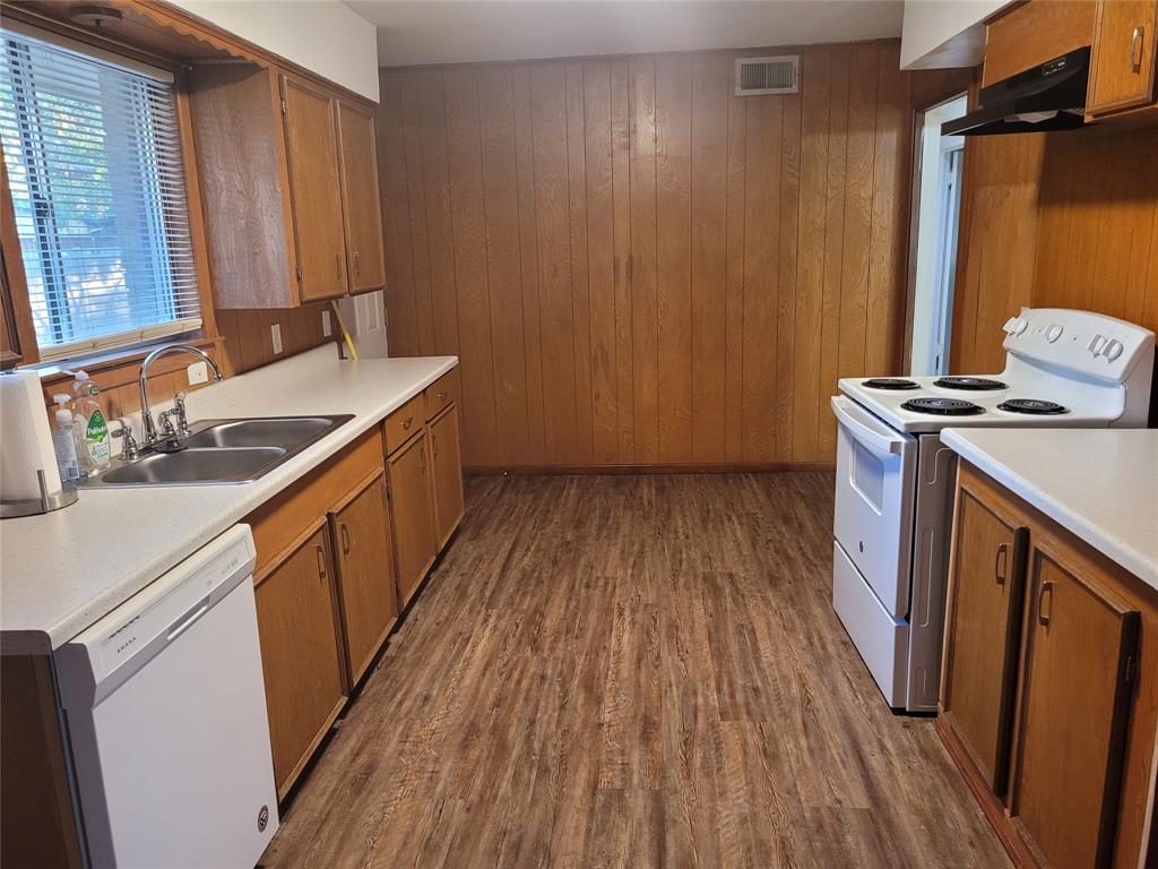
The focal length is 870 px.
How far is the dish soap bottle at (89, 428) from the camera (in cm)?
228.3
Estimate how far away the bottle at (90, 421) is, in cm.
228.3
